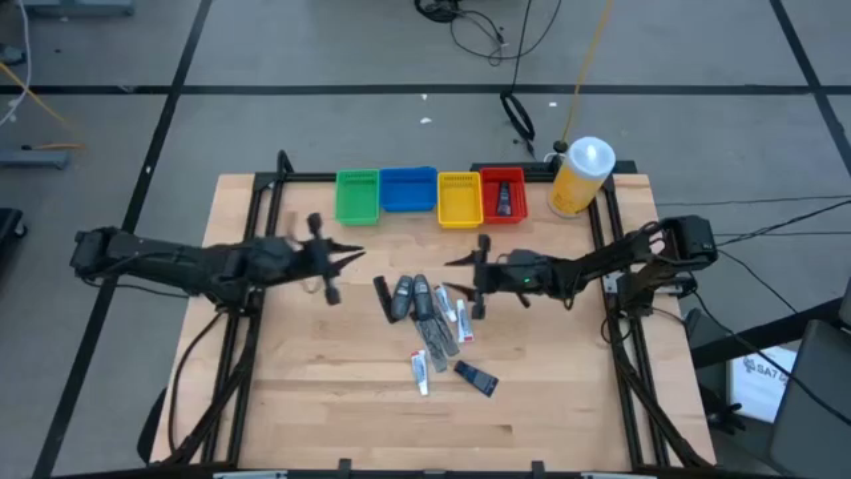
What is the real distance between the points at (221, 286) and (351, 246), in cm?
30.1
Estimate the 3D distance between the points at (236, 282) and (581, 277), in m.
0.64
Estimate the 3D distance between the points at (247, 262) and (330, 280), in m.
0.16
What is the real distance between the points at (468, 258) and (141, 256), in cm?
59.9
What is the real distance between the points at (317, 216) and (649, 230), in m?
0.59
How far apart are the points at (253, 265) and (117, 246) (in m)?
0.22
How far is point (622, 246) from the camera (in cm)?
72.6
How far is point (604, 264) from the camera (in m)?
0.75
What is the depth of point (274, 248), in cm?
71.2
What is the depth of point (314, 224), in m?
0.81
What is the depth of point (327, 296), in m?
0.81
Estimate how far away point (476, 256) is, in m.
0.89
